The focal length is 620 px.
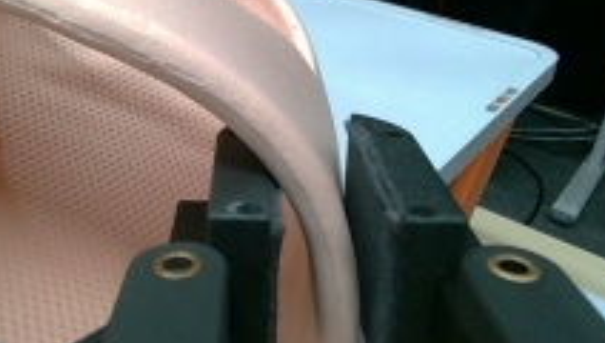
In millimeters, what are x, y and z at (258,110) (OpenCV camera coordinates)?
(-6, -8, 83)

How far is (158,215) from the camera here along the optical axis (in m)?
0.176

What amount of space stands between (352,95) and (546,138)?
6.672ft

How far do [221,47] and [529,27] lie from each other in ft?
5.449

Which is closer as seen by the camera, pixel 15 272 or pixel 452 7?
pixel 15 272

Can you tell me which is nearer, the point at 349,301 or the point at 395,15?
the point at 349,301

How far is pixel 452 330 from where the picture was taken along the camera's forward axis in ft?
0.255

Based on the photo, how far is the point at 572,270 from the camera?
0.519 metres

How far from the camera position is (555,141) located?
2.185 meters

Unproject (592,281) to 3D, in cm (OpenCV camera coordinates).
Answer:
(22.2, 8.4, 50.7)

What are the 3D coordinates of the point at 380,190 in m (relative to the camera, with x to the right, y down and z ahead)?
(0.010, 0.002, 0.086)

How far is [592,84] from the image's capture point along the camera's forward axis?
7.114ft

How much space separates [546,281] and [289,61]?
2.21 inches

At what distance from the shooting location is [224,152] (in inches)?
3.61

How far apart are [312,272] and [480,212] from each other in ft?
1.652

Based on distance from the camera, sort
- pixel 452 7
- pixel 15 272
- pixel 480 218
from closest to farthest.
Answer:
pixel 15 272 → pixel 480 218 → pixel 452 7

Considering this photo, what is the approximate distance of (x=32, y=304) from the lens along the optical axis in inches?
6.37

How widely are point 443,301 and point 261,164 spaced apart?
3.0 centimetres

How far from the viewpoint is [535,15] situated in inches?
62.50

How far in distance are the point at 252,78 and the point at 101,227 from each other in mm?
109

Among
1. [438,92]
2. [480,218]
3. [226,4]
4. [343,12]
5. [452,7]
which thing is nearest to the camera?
[226,4]

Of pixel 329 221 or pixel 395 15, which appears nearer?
pixel 329 221

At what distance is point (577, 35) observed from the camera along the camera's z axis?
2125 millimetres
